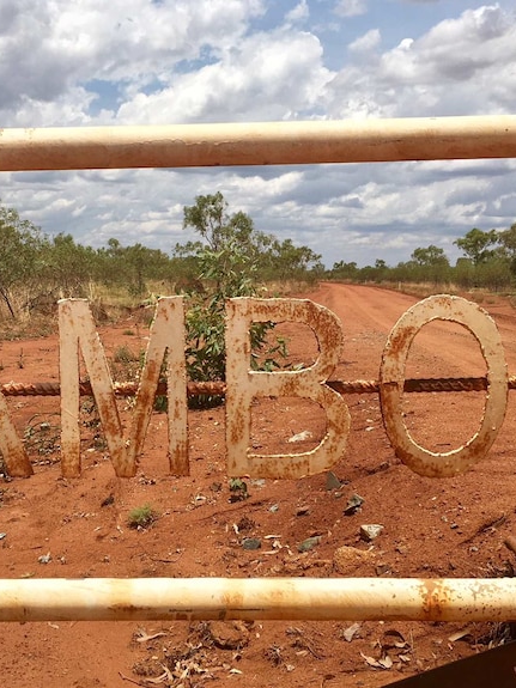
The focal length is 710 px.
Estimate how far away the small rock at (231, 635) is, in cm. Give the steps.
Opposite edges: (208, 635), (250, 635)
True size ≈ 18.7 cm
Apparent size = 250 - 208 = 42 px
Distance from the camera = focal length · true size / apparent size = 710 · 18.7 / 42 = 316.1 cm
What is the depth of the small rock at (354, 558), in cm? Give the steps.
Opposite edges: (333, 560), (374, 560)
True size ≈ 19.8 cm
Apparent size = 374 - 333 = 41 px
Distance from the camera = focal length · true size / apparent size = 710 · 19.8 / 41 = 342.9 cm
